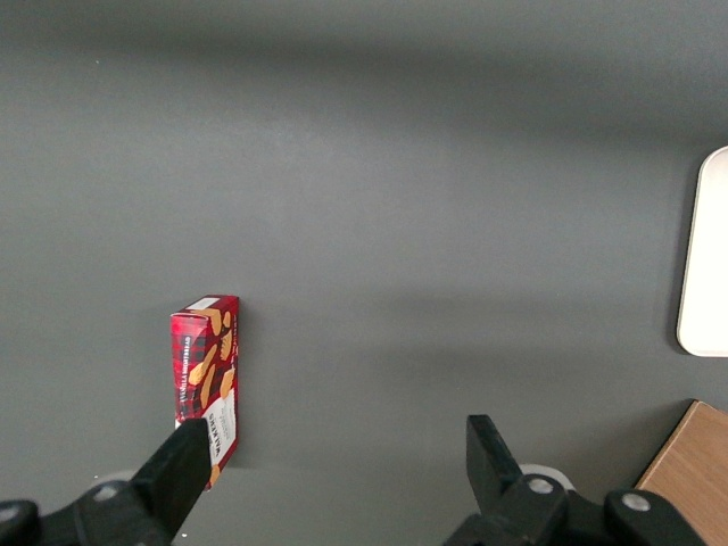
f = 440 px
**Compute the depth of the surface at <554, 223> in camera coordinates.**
53.5 cm.

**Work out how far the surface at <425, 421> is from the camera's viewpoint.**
56.6 cm.

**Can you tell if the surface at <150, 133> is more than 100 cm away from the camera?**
No.

